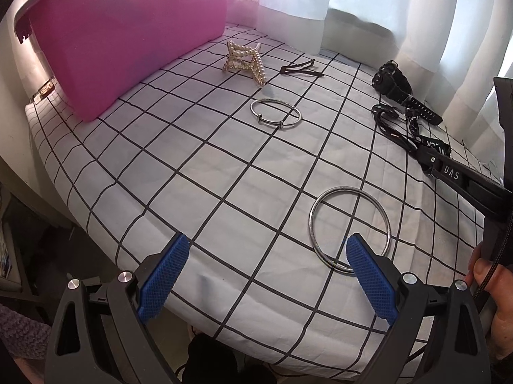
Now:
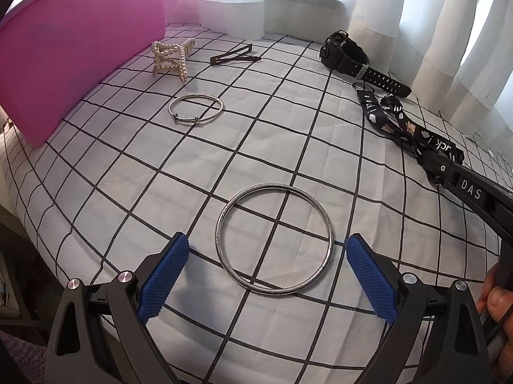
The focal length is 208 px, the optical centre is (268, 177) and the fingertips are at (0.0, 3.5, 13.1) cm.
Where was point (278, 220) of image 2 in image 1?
[353, 215]
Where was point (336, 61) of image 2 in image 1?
[387, 89]
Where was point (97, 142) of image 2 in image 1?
[172, 127]
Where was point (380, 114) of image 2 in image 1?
[418, 140]
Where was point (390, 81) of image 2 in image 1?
[427, 111]
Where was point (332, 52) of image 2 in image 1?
[385, 79]
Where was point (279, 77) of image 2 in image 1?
[341, 95]
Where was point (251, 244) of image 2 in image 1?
[335, 233]
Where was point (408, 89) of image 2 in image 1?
[440, 118]
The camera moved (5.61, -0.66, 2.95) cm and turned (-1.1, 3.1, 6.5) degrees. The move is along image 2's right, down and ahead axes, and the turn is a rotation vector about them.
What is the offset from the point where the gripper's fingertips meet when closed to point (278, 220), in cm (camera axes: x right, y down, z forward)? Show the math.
Match in image 1: (353, 215)
Lens distortion: too large to triangulate
Estimated depth ≈ 12.8 cm
Right of the camera = (x - centre x) * depth / focal length = (278 - 268) * 12.8 / 208 = 0.6 cm
Down from the camera = (y - centre y) * depth / focal length = (220 - 177) * 12.8 / 208 = 2.6 cm
Offset = (right, down, depth) - fingertips = (0.6, 2.6, 12.8) - (0.0, 3.5, 13.1) = (0.6, -0.9, -0.3) cm
Between the fingers? yes
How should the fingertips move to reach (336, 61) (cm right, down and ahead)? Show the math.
Match in image 1: (387, 89)
Lens distortion: too large to triangulate
Estimated depth ≈ 21.1 cm
Right of the camera ≈ 8.2 cm
Down from the camera ≈ -13.9 cm
Offset = (right, down, depth) - fingertips = (8.2, -13.9, 21.1) - (0.0, 3.5, 13.1) = (8.2, -17.4, 8.0) cm
Between the fingers? no
